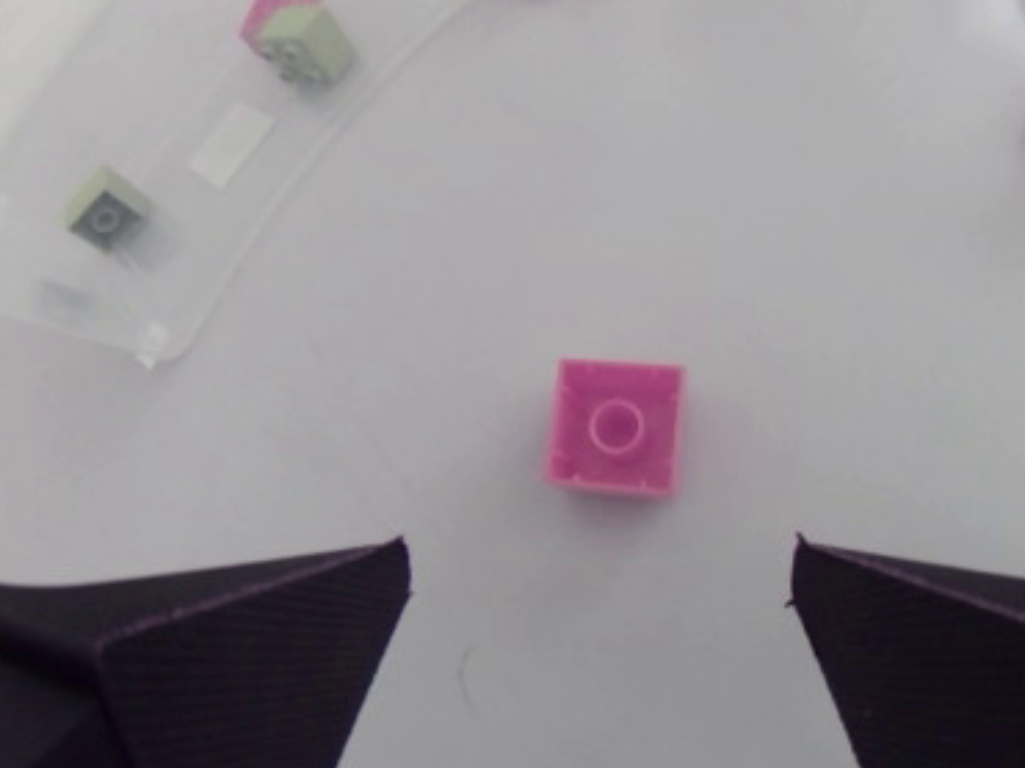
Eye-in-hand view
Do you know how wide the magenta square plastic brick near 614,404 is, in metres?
0.031 metres
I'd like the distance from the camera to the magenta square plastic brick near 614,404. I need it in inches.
Around 6.1 inches.
